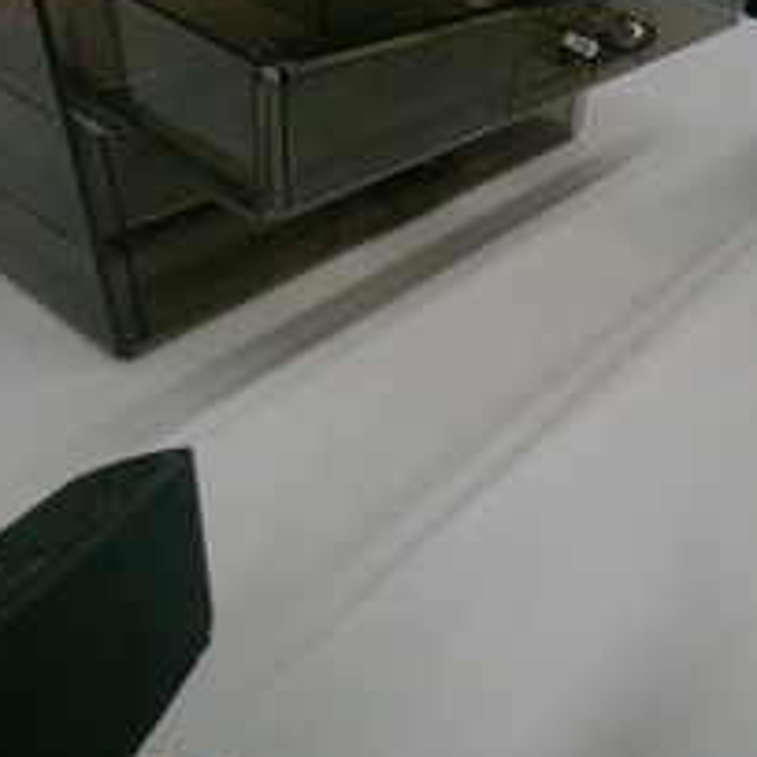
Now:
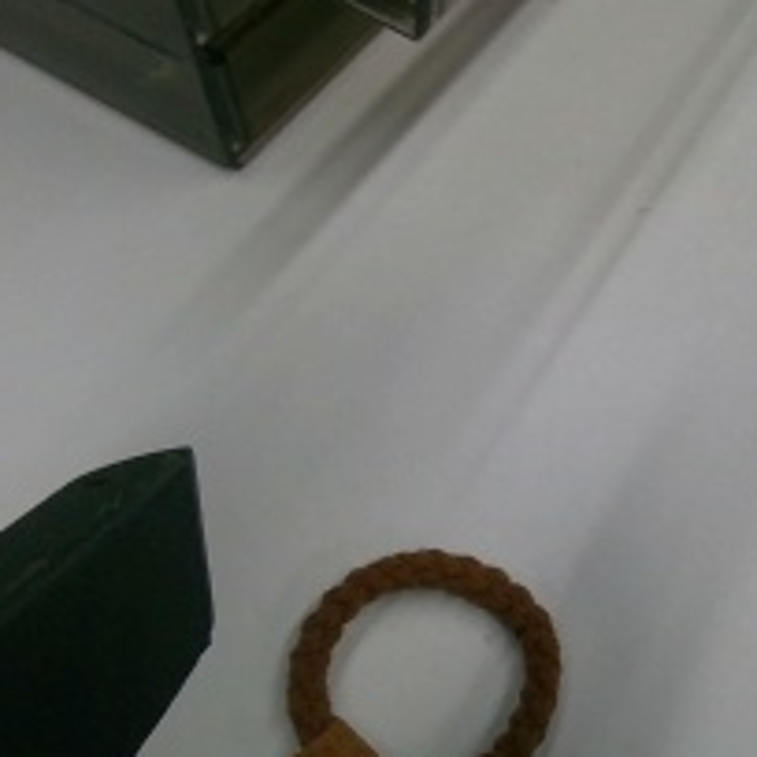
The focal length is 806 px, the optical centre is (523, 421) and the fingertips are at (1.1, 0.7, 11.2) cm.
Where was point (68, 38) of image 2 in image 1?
[3, 228]
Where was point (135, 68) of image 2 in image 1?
[50, 256]
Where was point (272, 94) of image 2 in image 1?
[181, 300]
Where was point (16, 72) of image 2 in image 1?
out of view
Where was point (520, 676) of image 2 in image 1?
out of view
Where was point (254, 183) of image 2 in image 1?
[139, 374]
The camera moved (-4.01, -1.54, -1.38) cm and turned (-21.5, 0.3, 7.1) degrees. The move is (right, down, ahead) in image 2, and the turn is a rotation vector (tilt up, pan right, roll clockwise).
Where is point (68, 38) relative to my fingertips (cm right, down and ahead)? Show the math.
Same point in image 1: (3, 228)
Lens distortion: small
Without the rotation = (3, 228) rotated by (21.5, -0.3, -7.1) degrees = (-135, -58)
Shift in x = -135 - 68 = -203 px
Pixels from centre = -135 - 523 = -658 px
Depth = (focal length * move right - pixels from centre * move ahead) / shift = (806 * (-4.01) - (-658) * (-1.38)) / (-203) = (-3232.06 - 908.04) / (-203) = -4140.1 / (-203) = 20.4 cm
Right of the camera = (x - centre x) * depth / focal length = (68 - 523) * 20.4 / 806 = -11.5 cm
Down from the camera = (y - centre y) * depth / focal length = (38 - 421) * 20.4 / 806 = -9.7 cm
Offset = (right, down, depth) - fingertips = (-11.5, -9.7, 20.4) - (1.1, 0.7, 11.2) = (-12.6, -10.4, 9.2) cm
If I closed now, would that point be between the fingertips? no
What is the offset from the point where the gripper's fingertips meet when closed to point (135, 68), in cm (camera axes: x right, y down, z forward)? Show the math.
Same point in image 1: (50, 256)
Lens distortion: small
Without the rotation = (50, 256) rotated by (21.5, -0.3, -7.1) degrees = (-68, -28)
Shift in x = -68 - 135 = -203 px
Pixels from centre = -68 - 523 = -591 px
Depth = (focal length * move right - pixels from centre * move ahead) / shift = (806 * (-4.01) - (-591) * (-1.38)) / (-203) = (-3232.06 - 815.58) / (-203) = -4047.64 / (-203) = 19.9 cm
Right of the camera ~ -9.7 cm
Down from the camera ~ -8.9 cm
Offset = (right, down, depth) - fingertips = (-9.7, -8.9, 19.9) - (1.1, 0.7, 11.2) = (-10.8, -9.6, 8.7) cm
If I closed now, would that point be between the fingertips? no
